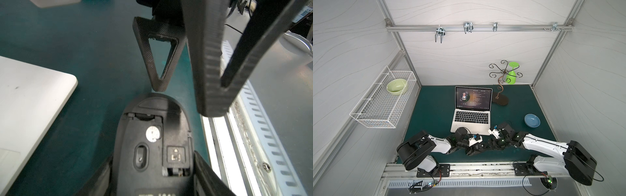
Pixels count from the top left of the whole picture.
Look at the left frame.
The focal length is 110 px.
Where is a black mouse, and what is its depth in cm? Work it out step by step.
Pixel: (152, 135)
Endpoints: (114, 144), (192, 144)
Size in the image = 192 - 114 = 78 px
Actual size: about 5.2 cm
Depth = focal length * actual size / size in the image = 110 * 5.2 / 78 = 7.3 cm
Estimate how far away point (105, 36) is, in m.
0.209
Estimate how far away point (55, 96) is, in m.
0.123
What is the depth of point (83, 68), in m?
0.160
